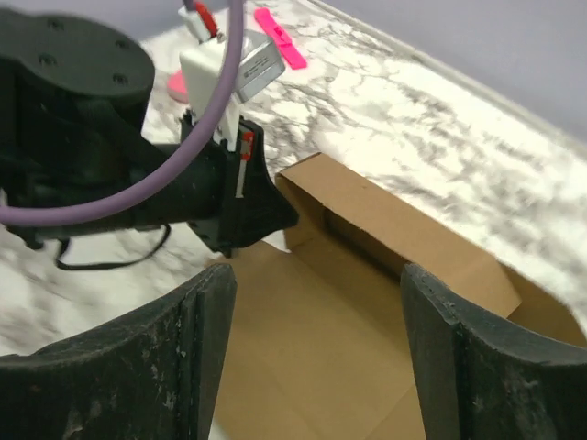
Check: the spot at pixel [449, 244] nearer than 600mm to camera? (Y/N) Y
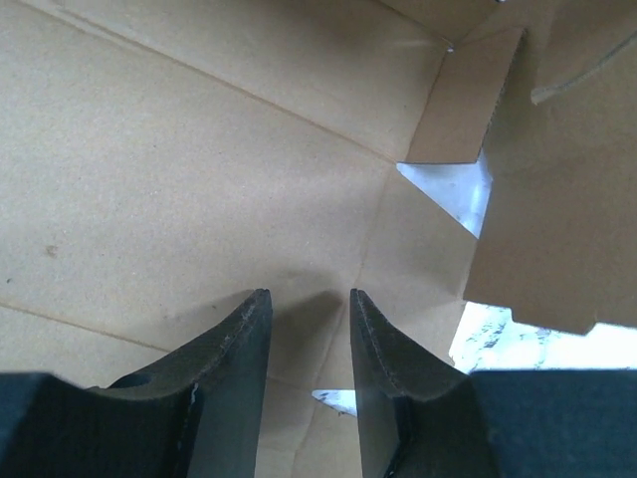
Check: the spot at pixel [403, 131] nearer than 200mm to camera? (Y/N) Y
